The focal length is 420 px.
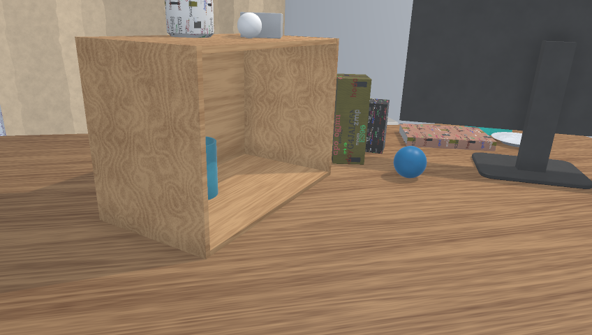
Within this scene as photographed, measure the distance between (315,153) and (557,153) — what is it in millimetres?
663

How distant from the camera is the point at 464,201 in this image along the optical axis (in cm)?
77.3

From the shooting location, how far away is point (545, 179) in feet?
2.846

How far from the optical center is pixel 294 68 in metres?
0.849

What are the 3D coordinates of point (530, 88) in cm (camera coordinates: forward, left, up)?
(88.9, -49.6, 16.7)

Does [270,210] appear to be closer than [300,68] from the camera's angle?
Yes

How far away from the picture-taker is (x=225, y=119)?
887 millimetres

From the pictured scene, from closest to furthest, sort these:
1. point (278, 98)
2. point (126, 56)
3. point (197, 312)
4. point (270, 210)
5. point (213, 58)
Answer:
point (197, 312) < point (126, 56) < point (270, 210) < point (213, 58) < point (278, 98)

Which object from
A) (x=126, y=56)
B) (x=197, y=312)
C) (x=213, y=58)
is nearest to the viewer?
(x=197, y=312)

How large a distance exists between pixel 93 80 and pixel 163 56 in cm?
14.0

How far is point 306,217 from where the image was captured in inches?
27.18

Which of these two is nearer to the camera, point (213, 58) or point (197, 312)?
point (197, 312)

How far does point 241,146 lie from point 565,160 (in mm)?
790

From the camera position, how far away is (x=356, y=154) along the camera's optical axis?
0.944m

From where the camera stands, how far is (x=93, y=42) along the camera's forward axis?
0.553 m

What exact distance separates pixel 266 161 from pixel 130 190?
0.370 metres

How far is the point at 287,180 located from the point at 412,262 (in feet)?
1.057

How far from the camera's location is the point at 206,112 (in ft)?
2.720

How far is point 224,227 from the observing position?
629 mm

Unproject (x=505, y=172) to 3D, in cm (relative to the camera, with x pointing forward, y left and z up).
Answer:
(90.1, -44.9, -1.1)

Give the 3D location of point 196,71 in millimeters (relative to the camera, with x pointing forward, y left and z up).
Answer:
(480, 114, 110)

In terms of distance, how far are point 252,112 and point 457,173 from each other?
0.468 metres

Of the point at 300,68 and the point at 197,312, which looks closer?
the point at 197,312
